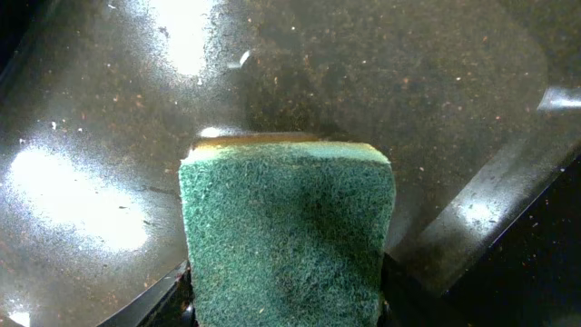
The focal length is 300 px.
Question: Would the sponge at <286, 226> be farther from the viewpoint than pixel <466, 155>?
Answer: nope

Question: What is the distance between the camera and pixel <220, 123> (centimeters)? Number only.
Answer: 9.7

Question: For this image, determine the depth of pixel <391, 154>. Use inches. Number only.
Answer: 4.1

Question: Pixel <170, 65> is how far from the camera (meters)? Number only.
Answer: 0.091

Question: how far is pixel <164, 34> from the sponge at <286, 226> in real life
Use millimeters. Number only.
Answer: 68

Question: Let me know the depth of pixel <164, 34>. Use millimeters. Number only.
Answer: 89

